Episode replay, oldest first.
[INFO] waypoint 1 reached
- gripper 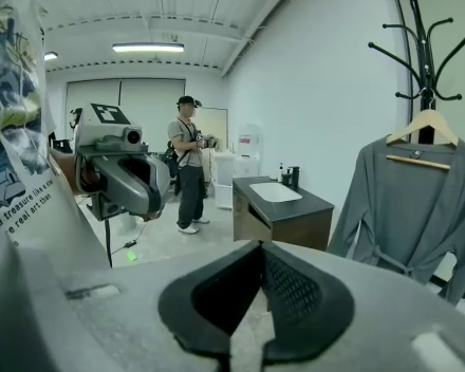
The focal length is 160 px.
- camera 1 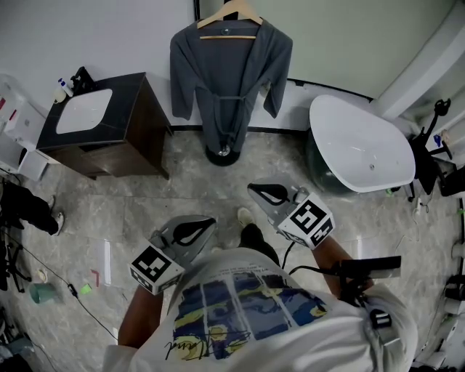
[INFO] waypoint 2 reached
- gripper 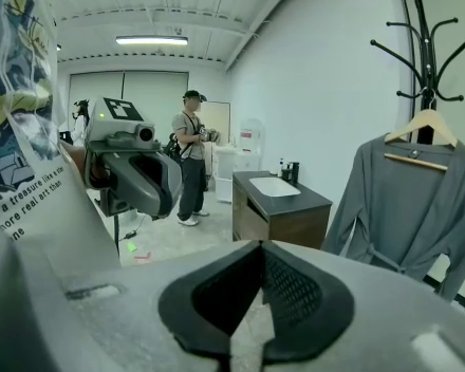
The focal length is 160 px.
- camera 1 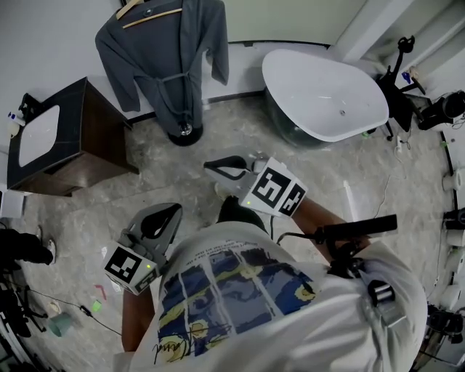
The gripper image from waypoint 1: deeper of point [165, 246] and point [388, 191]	point [165, 246]
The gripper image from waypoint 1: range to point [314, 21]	77.3 cm
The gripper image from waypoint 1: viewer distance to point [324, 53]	79.0 cm
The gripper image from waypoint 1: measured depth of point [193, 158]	177.2 cm
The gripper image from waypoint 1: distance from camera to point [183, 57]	322.4 cm
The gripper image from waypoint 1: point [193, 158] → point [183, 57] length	331.4 cm
